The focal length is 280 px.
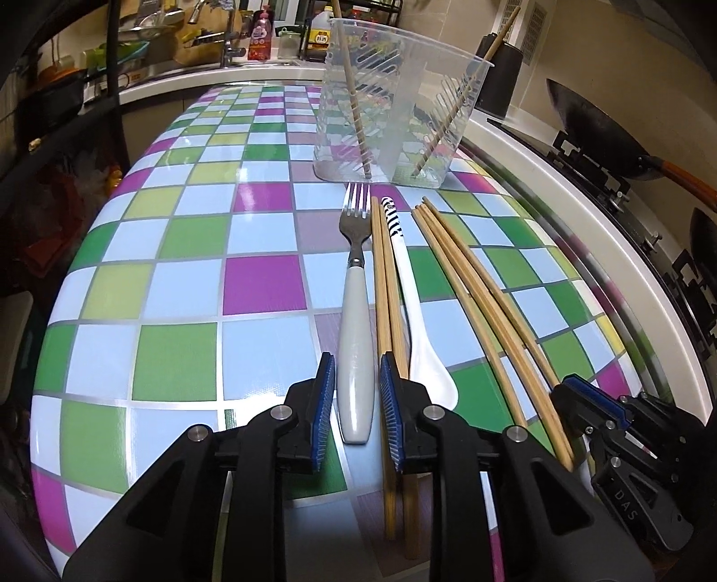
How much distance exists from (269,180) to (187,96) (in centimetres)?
66.9

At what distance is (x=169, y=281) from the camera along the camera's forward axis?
13.9 centimetres

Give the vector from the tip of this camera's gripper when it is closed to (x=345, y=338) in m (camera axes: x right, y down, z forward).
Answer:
(-0.006, -0.011, 0.004)

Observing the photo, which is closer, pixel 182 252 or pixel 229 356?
pixel 229 356

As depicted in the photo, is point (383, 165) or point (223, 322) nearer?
point (223, 322)

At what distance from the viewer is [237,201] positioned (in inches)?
7.87

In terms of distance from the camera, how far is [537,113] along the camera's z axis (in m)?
0.722

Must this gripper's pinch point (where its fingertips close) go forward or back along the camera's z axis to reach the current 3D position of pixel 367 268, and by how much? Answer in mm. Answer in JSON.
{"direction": "forward", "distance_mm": 48}

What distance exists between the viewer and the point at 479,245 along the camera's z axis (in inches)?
8.79

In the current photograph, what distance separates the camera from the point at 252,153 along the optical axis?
0.260m

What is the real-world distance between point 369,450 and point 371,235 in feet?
0.478

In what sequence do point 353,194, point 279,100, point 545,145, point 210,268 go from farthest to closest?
point 545,145 > point 279,100 > point 353,194 > point 210,268

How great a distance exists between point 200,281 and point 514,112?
3.934 feet

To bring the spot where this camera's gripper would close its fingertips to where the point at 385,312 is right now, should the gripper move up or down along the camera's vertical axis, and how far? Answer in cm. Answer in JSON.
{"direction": "up", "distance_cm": 2.3}

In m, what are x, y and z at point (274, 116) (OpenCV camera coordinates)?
(-0.133, -0.275, 0.357)

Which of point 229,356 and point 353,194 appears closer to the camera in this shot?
point 229,356

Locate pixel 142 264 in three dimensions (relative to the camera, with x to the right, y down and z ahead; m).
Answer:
(-0.143, -0.018, 0.141)

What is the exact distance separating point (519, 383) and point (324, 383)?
0.121 m

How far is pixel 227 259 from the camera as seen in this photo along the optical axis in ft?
0.527

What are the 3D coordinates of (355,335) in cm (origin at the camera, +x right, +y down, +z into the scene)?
(-0.2, 2.2, 13.5)

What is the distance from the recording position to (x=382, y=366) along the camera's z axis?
0.117 meters

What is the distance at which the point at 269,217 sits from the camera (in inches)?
7.67

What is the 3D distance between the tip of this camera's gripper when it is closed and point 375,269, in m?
0.066

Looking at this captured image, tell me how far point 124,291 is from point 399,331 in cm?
16.9

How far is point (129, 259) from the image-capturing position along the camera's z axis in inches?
5.49

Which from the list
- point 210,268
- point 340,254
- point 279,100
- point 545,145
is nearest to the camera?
point 210,268

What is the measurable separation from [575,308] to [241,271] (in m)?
0.276
